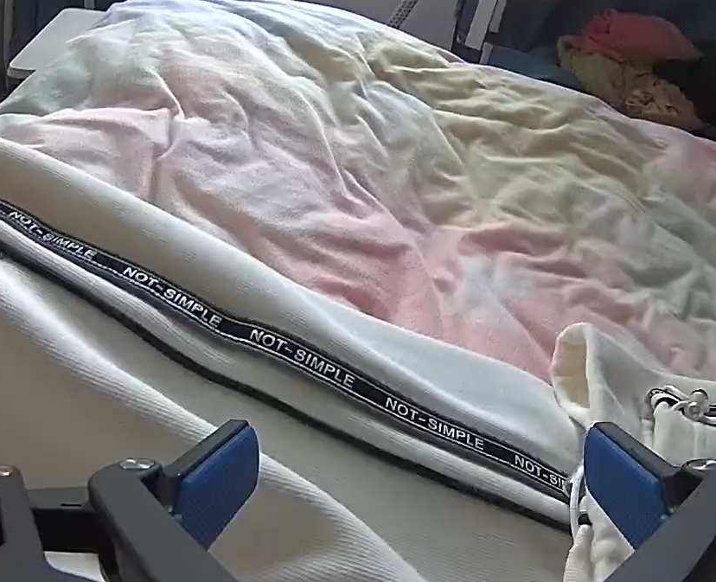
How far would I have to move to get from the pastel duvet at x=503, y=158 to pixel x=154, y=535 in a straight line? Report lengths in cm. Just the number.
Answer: 48.2
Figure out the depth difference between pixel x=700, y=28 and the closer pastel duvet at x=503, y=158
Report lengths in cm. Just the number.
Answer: 90.1
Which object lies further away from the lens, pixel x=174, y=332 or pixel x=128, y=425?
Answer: pixel x=174, y=332
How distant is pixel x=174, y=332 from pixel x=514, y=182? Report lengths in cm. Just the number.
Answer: 33.7
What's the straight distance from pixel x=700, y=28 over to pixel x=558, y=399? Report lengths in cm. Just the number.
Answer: 156.2
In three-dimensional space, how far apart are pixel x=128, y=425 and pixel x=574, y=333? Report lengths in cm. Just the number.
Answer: 21.6
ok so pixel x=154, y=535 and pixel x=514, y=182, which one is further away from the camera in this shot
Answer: pixel x=514, y=182
